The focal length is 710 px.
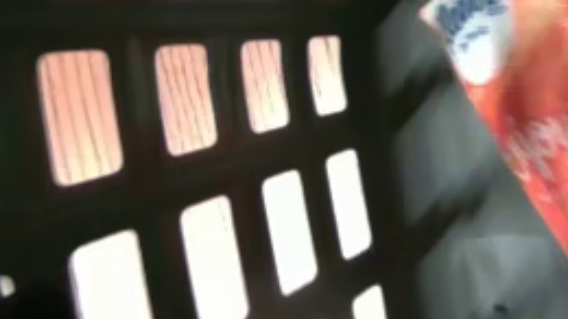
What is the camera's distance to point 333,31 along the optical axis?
0.171 m

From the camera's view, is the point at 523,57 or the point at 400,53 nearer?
the point at 523,57

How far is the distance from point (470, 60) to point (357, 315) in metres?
0.070

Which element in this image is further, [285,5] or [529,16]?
[285,5]

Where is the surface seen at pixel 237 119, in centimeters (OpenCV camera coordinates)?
(-0.9, -0.8, 14.8)

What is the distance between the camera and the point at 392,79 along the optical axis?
0.183m

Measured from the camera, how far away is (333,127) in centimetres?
17.2

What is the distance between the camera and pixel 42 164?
11.7 centimetres

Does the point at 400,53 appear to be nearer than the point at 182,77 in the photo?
No

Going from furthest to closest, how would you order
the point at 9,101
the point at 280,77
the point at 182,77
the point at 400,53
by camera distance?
the point at 400,53
the point at 280,77
the point at 182,77
the point at 9,101

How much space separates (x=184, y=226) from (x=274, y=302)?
0.095 feet

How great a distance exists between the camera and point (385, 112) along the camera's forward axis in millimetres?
184

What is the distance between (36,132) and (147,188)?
23mm

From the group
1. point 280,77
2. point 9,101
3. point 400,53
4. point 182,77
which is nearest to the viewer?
point 9,101

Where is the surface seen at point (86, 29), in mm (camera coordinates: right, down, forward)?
(-31, -21, 120)

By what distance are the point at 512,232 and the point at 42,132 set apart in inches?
4.56

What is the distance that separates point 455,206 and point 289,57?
0.202ft

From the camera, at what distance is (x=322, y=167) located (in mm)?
168

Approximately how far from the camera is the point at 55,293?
0.119 metres

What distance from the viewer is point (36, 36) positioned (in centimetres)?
11.4

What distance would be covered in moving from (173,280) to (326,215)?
45 mm

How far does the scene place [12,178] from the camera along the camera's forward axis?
0.373 feet

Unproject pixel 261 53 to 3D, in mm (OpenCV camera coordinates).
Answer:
(-4, -23, 153)
